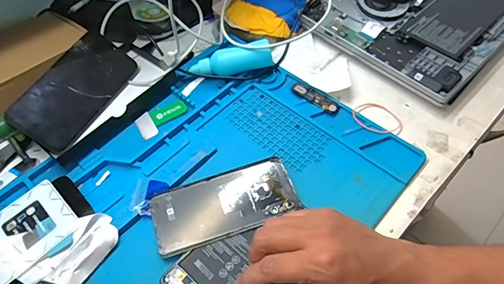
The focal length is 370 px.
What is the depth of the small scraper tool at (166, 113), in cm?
46.7
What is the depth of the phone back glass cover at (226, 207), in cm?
38.7
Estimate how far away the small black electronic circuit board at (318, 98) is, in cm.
46.9
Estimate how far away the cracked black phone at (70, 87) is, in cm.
44.8
